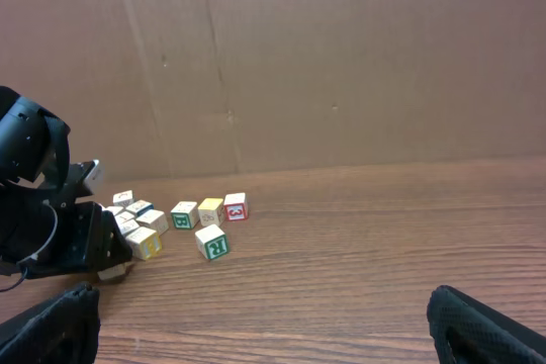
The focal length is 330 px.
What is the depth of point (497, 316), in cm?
7.4
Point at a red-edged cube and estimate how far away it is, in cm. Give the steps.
Pixel: (236, 202)
Edge pixels: (234, 193), (236, 219)
Span in pixels = sqrt((236 - 234)^2 + (219 - 193)^2) = 26 px
Real span: about 3.9 cm
Distance from the camera = focal length * real span / span in pixels = 330 * 3.9 / 26 = 49.5 cm
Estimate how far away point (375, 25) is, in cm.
51.5
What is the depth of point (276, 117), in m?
0.60
